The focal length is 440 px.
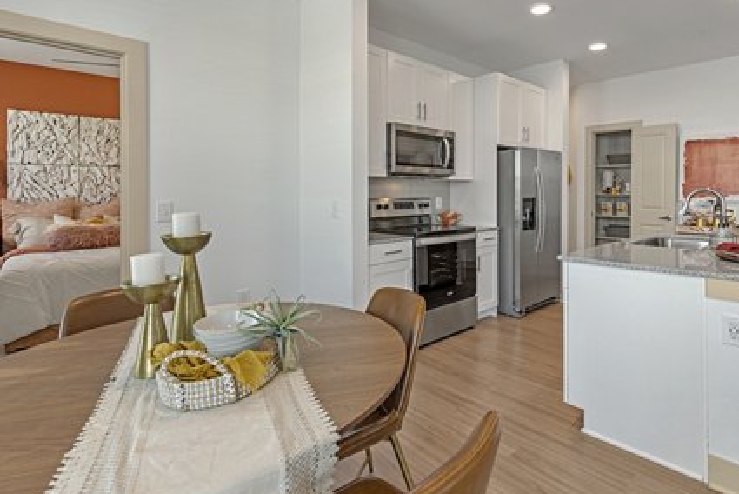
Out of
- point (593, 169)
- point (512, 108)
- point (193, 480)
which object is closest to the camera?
point (193, 480)

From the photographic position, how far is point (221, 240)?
3124 mm

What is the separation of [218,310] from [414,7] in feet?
9.90

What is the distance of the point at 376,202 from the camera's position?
13.2ft

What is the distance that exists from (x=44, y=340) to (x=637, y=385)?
401 centimetres

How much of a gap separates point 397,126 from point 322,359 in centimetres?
273

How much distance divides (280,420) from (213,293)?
2.38 metres

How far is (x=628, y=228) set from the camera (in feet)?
18.3

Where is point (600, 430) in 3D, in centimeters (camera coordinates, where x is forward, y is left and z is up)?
(212, -116, -91)

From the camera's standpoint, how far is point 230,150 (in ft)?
10.2

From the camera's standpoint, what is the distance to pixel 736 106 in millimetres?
4442

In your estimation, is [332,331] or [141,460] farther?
[332,331]

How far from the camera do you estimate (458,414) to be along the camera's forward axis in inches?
95.6

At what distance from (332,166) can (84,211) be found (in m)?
3.97

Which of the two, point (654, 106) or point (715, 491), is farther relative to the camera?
point (654, 106)

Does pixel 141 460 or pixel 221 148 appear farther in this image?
pixel 221 148

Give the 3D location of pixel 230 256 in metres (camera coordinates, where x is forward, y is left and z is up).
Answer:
(3.17, 0.95, -0.06)

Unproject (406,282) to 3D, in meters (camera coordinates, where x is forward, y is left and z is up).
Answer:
(3.47, -0.31, -0.27)

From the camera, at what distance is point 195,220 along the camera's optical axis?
4.20 ft

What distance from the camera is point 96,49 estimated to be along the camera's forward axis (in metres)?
2.58

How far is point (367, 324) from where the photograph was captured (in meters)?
1.55

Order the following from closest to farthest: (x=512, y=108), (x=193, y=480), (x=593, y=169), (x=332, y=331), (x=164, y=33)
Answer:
(x=193, y=480)
(x=332, y=331)
(x=164, y=33)
(x=512, y=108)
(x=593, y=169)

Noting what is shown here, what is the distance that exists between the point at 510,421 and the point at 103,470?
6.69 feet
